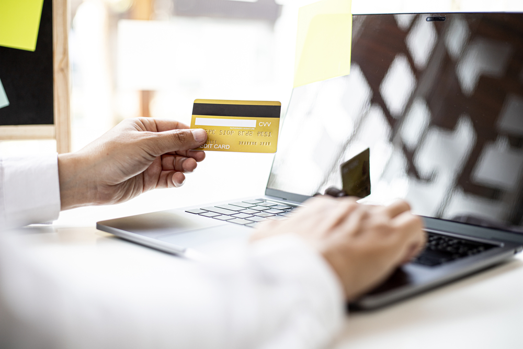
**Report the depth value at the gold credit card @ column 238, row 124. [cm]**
56.6 cm

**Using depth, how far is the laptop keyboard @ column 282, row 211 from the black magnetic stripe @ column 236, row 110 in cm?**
10.5 cm

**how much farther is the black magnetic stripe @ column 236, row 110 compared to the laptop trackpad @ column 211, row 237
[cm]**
10.5 cm

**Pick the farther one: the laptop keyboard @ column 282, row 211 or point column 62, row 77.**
Point column 62, row 77

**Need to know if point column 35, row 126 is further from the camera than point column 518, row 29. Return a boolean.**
True

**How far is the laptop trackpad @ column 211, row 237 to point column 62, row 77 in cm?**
38.6 cm

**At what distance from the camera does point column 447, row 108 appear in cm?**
51.7 cm

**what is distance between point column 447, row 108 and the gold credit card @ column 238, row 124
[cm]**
18.8 cm

